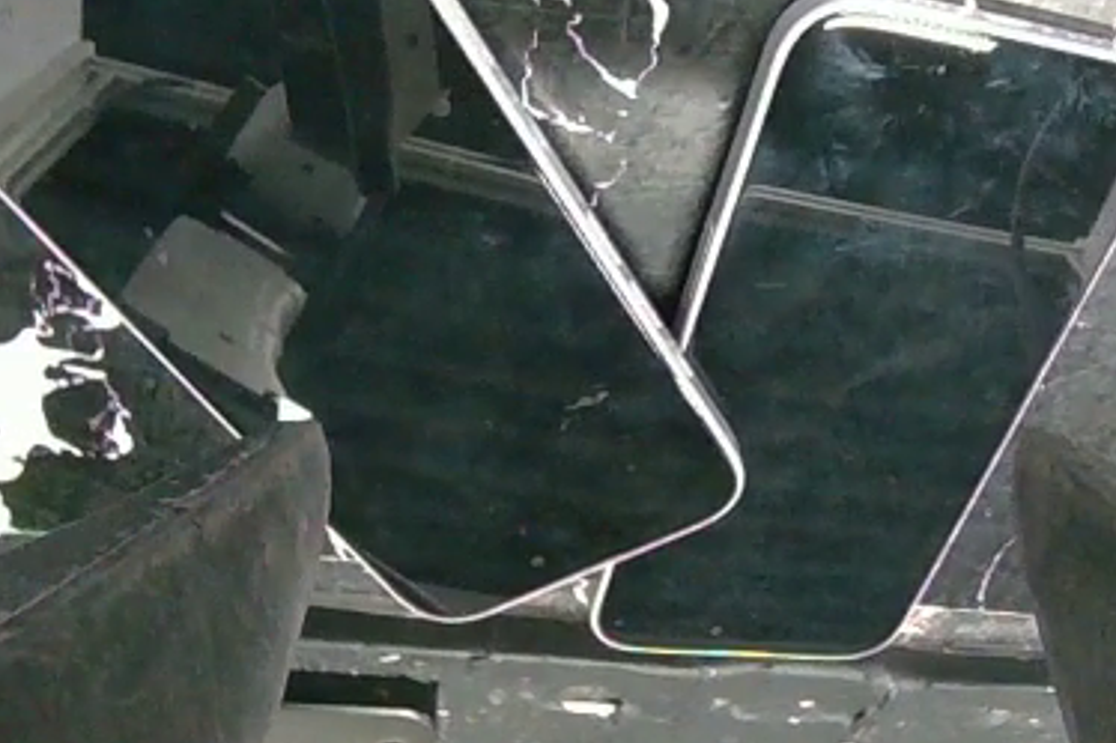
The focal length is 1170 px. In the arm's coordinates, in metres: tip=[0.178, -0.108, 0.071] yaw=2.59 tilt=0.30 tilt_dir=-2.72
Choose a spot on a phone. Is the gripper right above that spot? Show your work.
Phone: pixel (938, 171)
Where the gripper would land: (619, 257)
Error right in the image ~ 0.053 m
Error up in the image ~ 0.010 m
Image right, in the arm's axes = (cos(yaw), sin(yaw)) = (cos(2.59), sin(2.59)) = (-0.852, 0.524)
Image up, in the arm's axes = (-sin(yaw), cos(yaw)) = (-0.524, -0.852)
Move = error right * image right + error up * image up = 0.053 * (-0.852, 0.524) + 0.010 * (-0.524, -0.852) = (-0.050, 0.019) m
New position = tip + move = (0.178, -0.108) + (-0.050, 0.019) = (0.128, -0.089) m
Distance to move = sqrt((-0.050)**2 + 0.019**2) = 0.053 m
Lined up (within 0.02 m)? 0.053 >= 0.02, so no
